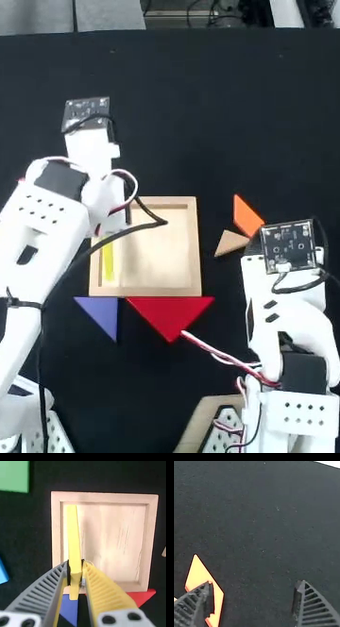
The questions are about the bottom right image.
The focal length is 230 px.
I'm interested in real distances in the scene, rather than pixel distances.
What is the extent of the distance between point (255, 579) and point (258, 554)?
30 millimetres

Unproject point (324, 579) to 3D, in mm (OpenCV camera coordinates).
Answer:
(69, 37, 243)

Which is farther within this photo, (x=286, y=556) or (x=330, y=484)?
(x=330, y=484)

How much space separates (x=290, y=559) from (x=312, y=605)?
0.132 metres

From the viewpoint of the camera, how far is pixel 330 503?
12.83 inches

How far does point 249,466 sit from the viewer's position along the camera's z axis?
32.7 centimetres

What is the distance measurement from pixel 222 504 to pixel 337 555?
14.3 centimetres

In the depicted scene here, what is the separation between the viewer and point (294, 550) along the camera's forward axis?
10.03 inches

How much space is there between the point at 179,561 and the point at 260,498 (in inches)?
5.39

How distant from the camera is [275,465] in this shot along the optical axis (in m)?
0.348

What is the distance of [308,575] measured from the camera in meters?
0.240

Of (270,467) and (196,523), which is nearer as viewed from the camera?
(196,523)

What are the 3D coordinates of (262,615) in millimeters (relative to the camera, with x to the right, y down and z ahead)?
(5, 62, 197)

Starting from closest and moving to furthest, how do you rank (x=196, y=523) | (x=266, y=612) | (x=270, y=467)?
(x=266, y=612)
(x=196, y=523)
(x=270, y=467)

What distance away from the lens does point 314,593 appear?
12.2cm

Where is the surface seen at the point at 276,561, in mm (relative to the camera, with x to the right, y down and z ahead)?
(20, 19, 237)

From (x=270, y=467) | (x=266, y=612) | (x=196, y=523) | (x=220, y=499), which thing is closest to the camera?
(x=266, y=612)

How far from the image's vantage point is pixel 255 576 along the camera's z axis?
0.219m

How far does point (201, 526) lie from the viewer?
23.6 centimetres

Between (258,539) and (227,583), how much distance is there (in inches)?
2.60

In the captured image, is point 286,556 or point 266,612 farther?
point 286,556

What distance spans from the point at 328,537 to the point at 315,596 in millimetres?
174

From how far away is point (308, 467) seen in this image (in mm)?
371
